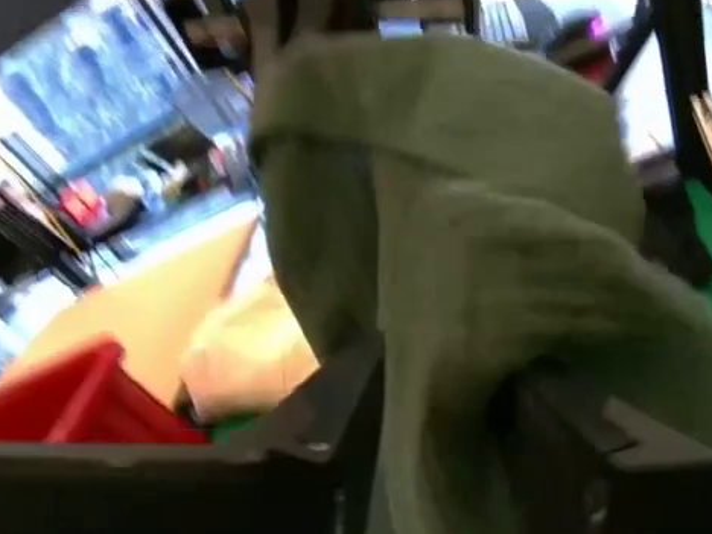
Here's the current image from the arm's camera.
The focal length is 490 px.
> how much farther is point (20, 148) compared to point (406, 130)
In centimetres, please. Round it.
270 centimeters.
> Any idea how far point (676, 174) is from point (428, 432)? In centimetres, please. Round it.
63 centimeters.
> Estimate the camera's range to point (428, 432). In centimetres, please. Round it.
9 centimeters.
> At what distance from the camera does point (3, 50) appear? In centimetres, please. Round it.
259 centimeters.
